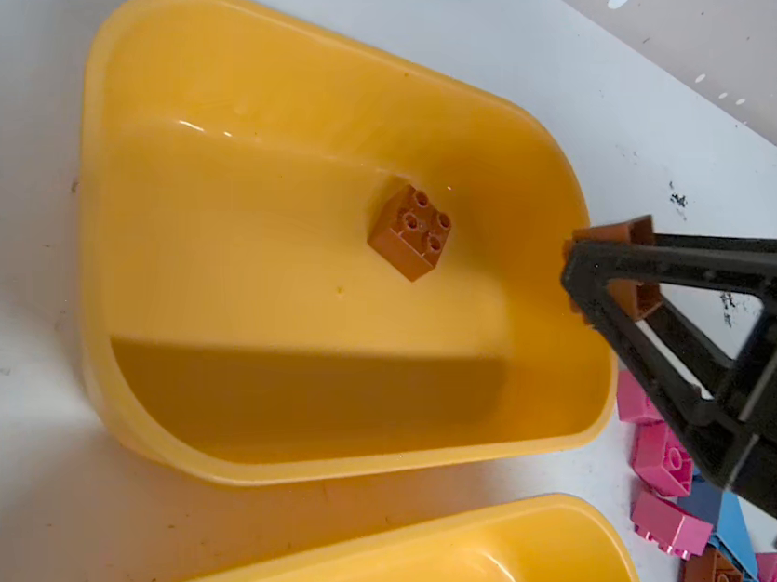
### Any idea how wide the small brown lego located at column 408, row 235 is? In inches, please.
1.5 inches

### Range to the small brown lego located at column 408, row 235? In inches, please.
12.1 inches

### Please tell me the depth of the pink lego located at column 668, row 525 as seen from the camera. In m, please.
0.380 metres

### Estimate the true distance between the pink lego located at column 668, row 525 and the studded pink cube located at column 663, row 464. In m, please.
0.034 metres

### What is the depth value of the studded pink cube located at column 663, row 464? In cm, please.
39.0 centimetres

